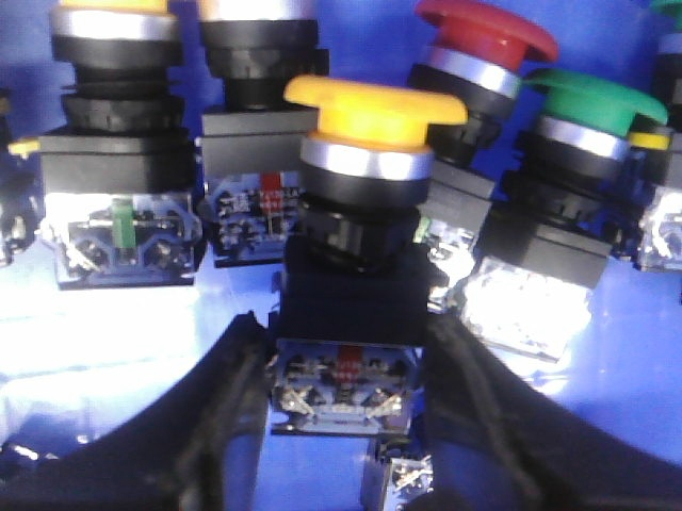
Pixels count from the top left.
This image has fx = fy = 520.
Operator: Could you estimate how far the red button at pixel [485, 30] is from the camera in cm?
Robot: 12.9 cm
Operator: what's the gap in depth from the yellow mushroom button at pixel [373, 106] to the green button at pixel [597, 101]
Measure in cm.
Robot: 4.2 cm
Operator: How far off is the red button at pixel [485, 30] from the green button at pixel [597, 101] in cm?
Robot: 3.5 cm
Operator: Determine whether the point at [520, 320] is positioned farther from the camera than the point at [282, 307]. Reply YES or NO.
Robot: YES
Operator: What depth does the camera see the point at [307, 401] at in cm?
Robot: 11.5 cm
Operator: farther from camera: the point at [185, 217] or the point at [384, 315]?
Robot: the point at [185, 217]
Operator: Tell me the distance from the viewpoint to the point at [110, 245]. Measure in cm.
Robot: 13.1 cm
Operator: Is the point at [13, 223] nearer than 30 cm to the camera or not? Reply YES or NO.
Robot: YES
